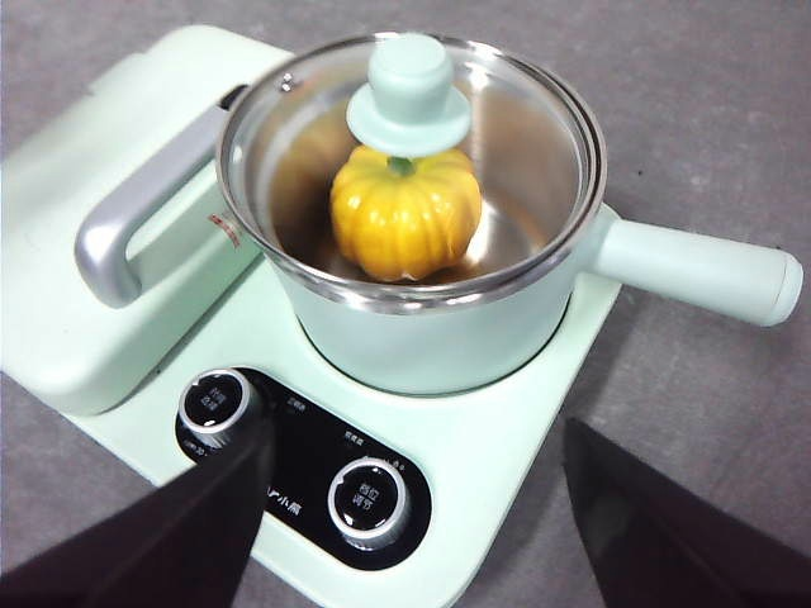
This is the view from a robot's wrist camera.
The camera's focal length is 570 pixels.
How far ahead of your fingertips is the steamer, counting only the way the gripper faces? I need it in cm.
10.1 centimeters
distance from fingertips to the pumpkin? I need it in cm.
16.9 centimeters
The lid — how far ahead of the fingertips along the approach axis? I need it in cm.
11.5 centimeters
